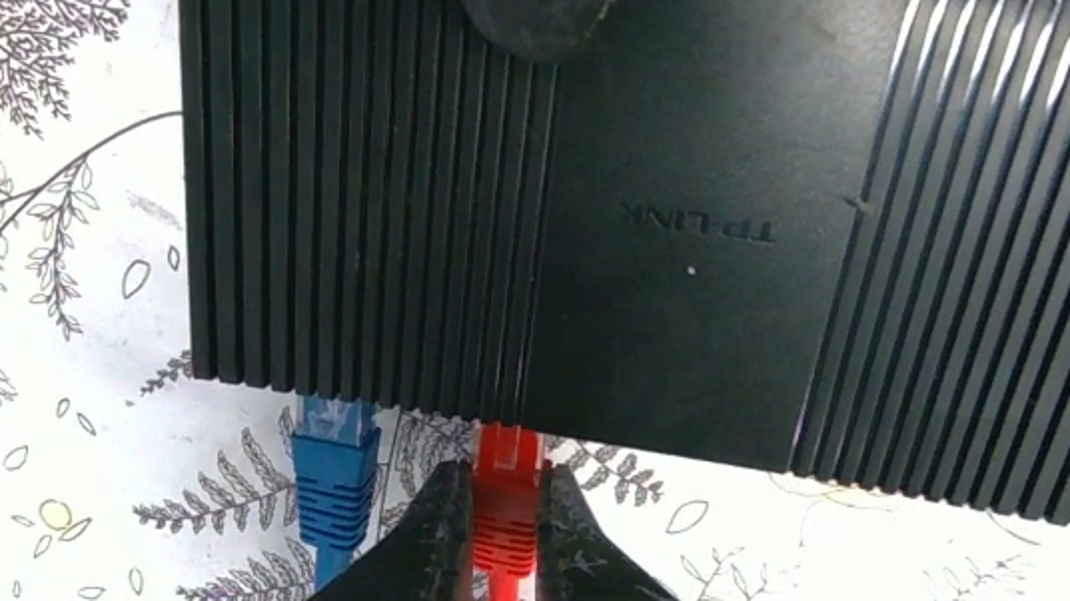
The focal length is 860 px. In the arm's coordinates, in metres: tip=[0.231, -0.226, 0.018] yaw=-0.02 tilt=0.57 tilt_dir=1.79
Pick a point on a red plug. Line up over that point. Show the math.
Red plug: at (506, 486)
Going straight down, the gripper lands at: (502, 482)
Gap right in the picture ≈ 0.002 m
Gap up in the picture ≈ 0.004 m
Picture right, in the arm's axes = (cos(yaw), sin(yaw)) = (cos(-0.02), sin(-0.02)) = (1.000, -0.020)
Picture up, in the arm's axes = (-sin(yaw), cos(yaw)) = (0.020, 1.000)
Move = gap right · picture right + gap up · picture up = 0.002 · (1.000, -0.020) + 0.004 · (0.020, 1.000) = (0.002, 0.004) m
New position = tip + move = (0.231, -0.226) + (0.002, 0.004) = (0.233, -0.222) m
Distance to move = √(0.002² + 0.004²) = 0.004 m
Lined up to begin with (within 0.02 m)? 0.004 < 0.02, so yes
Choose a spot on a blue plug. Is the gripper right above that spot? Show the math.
Blue plug: at (336, 466)
Going straight down, the gripper lands at: (502, 482)
Gap right in the picture ≈ -0.028 m
Gap up in the picture ≈ 0.003 m
Picture right, in the arm's axes = (cos(yaw), sin(yaw)) = (cos(-0.02), sin(-0.02)) = (1.000, -0.020)
Picture up, in the arm's axes = (-sin(yaw), cos(yaw)) = (0.020, 1.000)
Move = gap right · picture right + gap up · picture up = -0.028 · (1.000, -0.020) + 0.003 · (0.020, 1.000) = (-0.028, 0.004) m
New position = tip + move = (0.231, -0.226) + (-0.028, 0.004) = (0.203, -0.222) m
Distance to move = √((-0.028)² + 0.004²) = 0.028 m
Lined up (within 0.02 m)? 0.028 ≥ 0.02, so no
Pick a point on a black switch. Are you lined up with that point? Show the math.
Black switch: at (703, 246)
Going straight down, the gripper lands at: (502, 482)
Gap right in the picture ≈ 0.030 m
Gap up in the picture ≈ 0.046 m
Picture right, in the arm's axes = (cos(yaw), sin(yaw)) = (cos(-0.02), sin(-0.02)) = (1.000, -0.020)
Picture up, in the arm's axes = (-sin(yaw), cos(yaw)) = (0.020, 1.000)
Move = gap right · picture right + gap up · picture up = 0.030 · (1.000, -0.020) + 0.046 · (0.020, 1.000) = (0.031, 0.045) m
New position = tip + move = (0.231, -0.226) + (0.031, 0.045) = (0.262, -0.181) m
Distance to move = √(0.031² + 0.045²) = 0.055 m
Lined up (within 0.02 m)? 0.055 ≥ 0.02, so no
